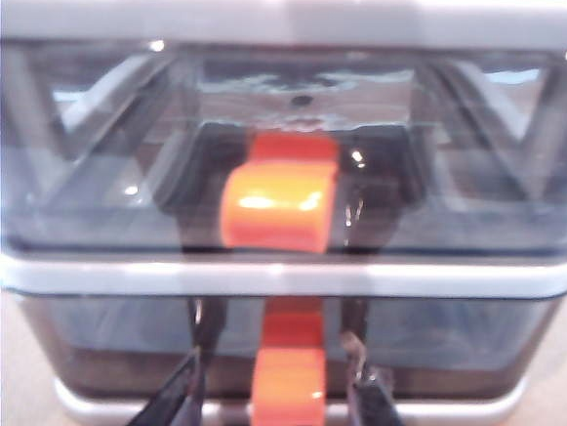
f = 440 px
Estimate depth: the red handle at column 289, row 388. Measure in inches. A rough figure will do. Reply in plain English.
Relative to the camera, the red handle at column 289, row 388 sits at a depth of 4 inches.
